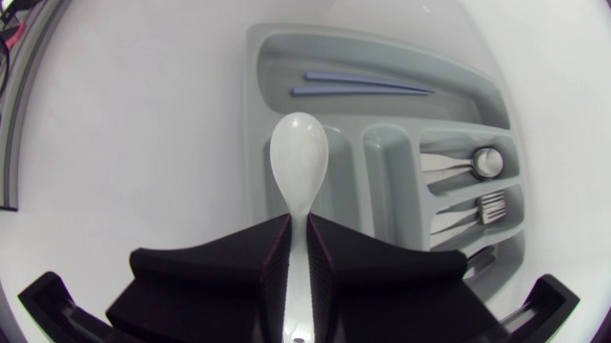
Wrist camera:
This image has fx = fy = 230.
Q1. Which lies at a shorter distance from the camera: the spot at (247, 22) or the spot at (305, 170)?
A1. The spot at (305, 170)

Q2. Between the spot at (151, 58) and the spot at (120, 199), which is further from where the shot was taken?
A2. The spot at (151, 58)

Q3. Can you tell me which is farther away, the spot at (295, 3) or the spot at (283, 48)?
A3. The spot at (295, 3)

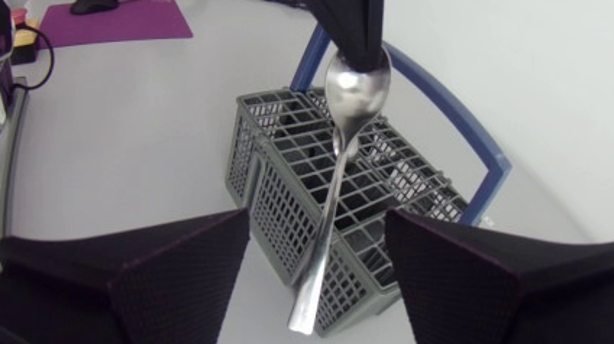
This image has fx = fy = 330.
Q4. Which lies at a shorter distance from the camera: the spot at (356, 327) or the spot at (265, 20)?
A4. The spot at (356, 327)

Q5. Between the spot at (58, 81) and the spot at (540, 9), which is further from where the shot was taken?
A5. The spot at (540, 9)

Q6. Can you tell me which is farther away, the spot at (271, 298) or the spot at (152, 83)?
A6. The spot at (152, 83)

